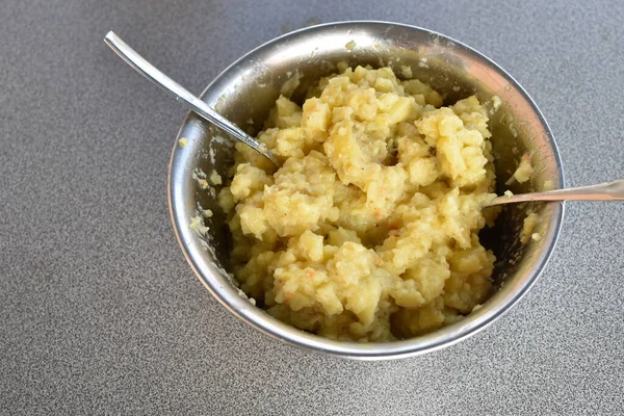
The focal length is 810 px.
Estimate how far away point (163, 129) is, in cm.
59.2
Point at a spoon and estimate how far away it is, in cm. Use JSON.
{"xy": [183, 94], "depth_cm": 47.5}
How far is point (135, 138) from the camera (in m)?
0.588
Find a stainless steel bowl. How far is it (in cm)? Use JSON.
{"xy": [306, 69], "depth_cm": 52.2}
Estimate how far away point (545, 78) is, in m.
0.606
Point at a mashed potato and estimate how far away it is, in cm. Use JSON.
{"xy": [365, 208], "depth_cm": 46.9}
